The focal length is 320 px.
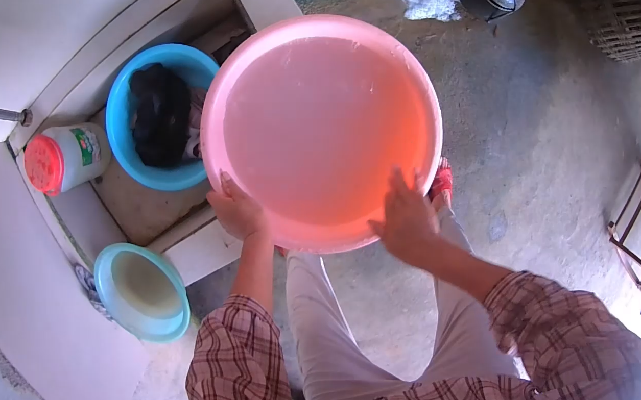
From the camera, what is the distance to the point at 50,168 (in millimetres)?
544

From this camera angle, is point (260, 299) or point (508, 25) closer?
point (260, 299)

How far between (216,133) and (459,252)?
424 mm

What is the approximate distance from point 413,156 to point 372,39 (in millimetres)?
211

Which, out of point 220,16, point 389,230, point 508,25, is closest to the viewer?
point 389,230

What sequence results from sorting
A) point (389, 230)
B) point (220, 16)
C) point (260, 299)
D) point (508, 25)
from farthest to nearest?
point (508, 25) → point (220, 16) → point (389, 230) → point (260, 299)

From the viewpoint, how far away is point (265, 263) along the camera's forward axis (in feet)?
1.478

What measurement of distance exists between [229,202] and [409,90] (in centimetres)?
35.5

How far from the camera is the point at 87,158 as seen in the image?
0.667 m

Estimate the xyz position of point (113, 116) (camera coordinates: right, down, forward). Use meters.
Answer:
(-0.532, -0.194, 0.655)

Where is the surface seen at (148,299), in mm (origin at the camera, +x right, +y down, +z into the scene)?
(-430, 264, 684)

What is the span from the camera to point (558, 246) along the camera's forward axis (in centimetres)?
121.0

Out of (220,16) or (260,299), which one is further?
(220,16)

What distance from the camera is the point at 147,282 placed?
27.07 inches

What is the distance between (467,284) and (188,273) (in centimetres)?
59.7

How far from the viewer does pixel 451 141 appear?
1.026 meters

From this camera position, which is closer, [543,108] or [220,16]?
[220,16]

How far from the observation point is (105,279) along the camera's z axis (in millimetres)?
618

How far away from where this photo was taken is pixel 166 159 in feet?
2.452

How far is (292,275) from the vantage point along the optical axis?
35.22 inches

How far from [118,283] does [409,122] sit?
756mm

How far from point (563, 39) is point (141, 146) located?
170.2 centimetres

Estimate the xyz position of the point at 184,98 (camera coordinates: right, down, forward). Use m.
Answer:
(-0.344, -0.247, 0.710)
